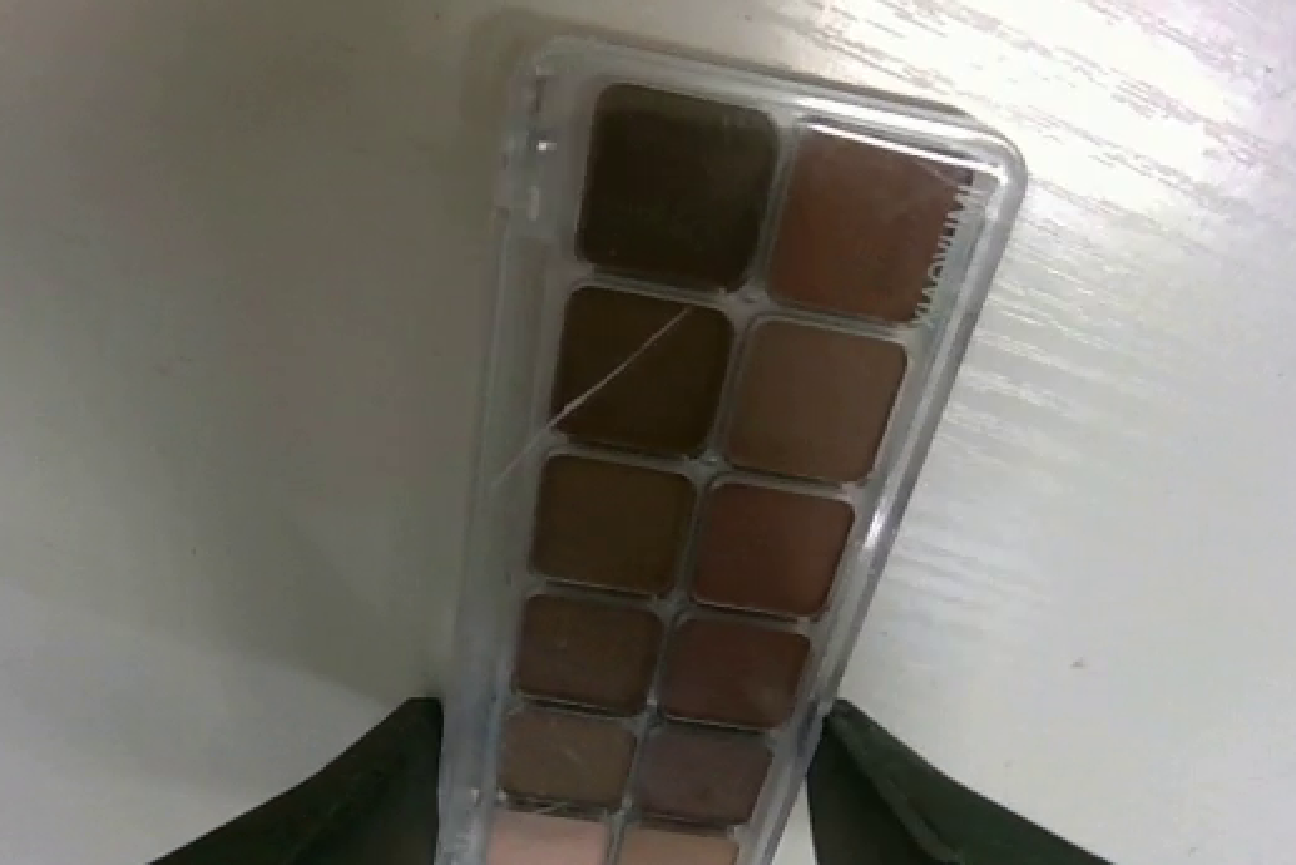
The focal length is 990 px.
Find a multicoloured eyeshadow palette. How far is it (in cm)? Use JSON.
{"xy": [745, 256], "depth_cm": 10.2}
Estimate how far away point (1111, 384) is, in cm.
11.9
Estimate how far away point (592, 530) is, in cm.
11.8
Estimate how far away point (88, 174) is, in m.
0.105
